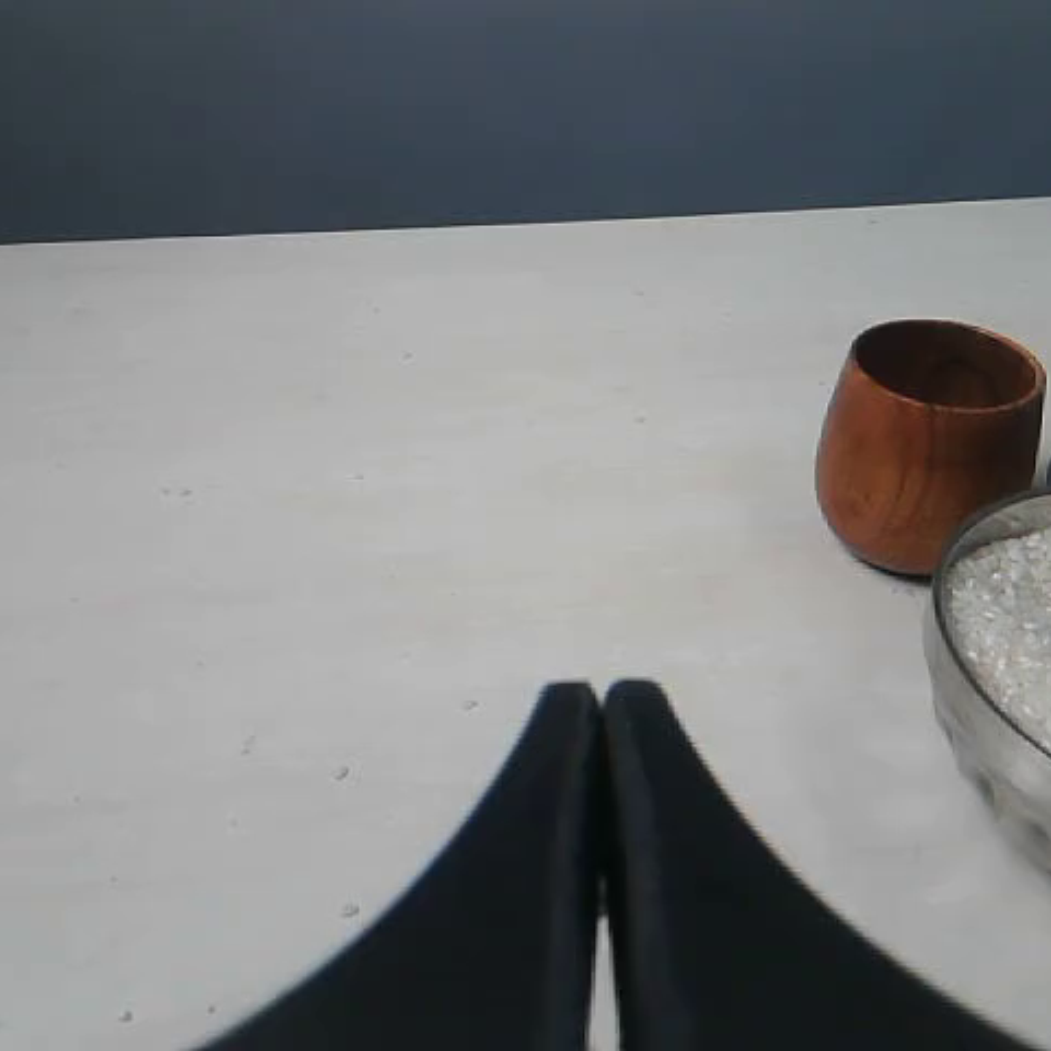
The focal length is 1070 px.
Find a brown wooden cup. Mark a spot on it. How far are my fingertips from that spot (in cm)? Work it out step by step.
Where the fingertips would meet: at (603, 764), depth ≈ 12.0 cm
Brown wooden cup: at (933, 417), depth ≈ 35.2 cm
Ahead = object depth - fingertip depth = 35.2 - 12.0 = 23.2 cm
Right of the fingertips ≈ 11.1 cm
Down from the fingertips ≈ -5.1 cm
Straight-line distance = sqrt(ahead^2 + right^2 + down^2) = sqrt(23.2^2 + 11.1^2 + (-5.1)^2) = 26.2 cm
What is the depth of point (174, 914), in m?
0.284
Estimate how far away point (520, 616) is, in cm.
37.9
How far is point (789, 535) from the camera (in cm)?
42.0
